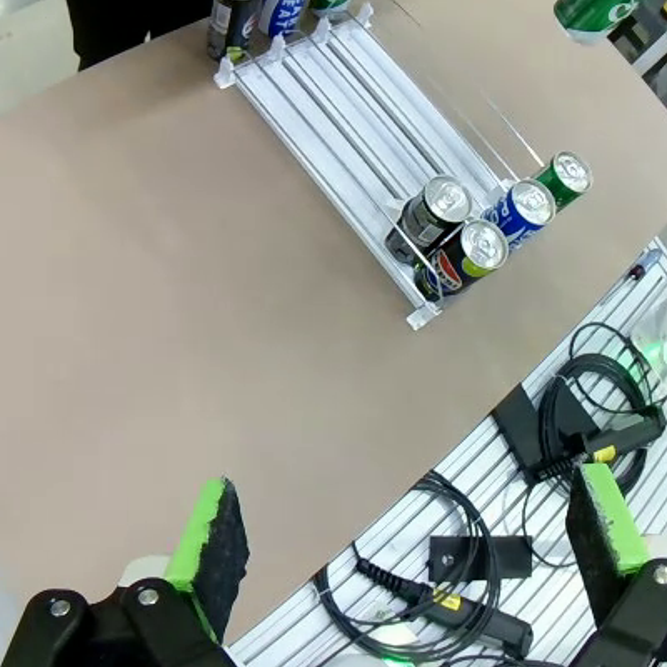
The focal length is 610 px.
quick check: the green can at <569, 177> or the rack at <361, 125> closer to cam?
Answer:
the green can
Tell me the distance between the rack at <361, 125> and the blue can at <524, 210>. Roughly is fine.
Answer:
~10 inches
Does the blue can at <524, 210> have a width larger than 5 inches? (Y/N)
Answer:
N
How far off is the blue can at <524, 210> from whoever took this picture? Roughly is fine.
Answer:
~23 inches
